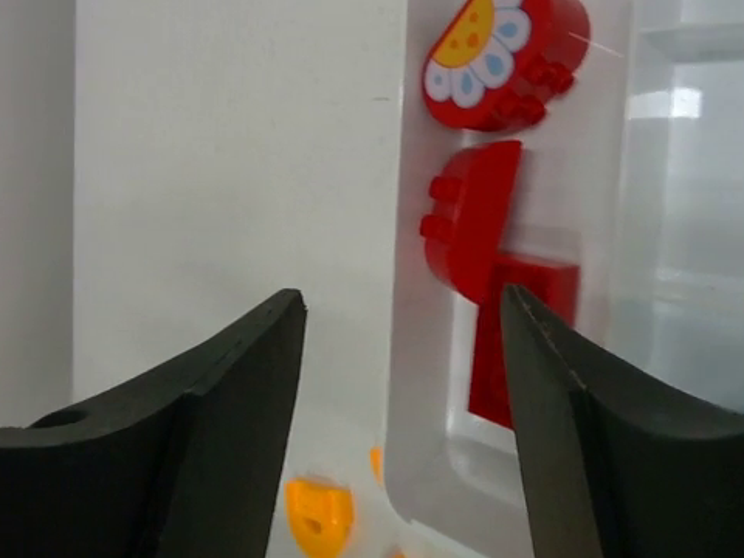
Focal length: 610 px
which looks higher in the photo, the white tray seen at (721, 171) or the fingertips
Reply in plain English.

In the photo, the white tray seen at (721, 171) appears higher than the fingertips.

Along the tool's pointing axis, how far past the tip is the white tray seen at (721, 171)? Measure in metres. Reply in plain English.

0.058 m or so.

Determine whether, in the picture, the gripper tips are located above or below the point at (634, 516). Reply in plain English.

The gripper tips appear above the point at (634, 516) in the picture.

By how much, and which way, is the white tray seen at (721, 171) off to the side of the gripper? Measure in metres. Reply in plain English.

From here, 0.102 m right.

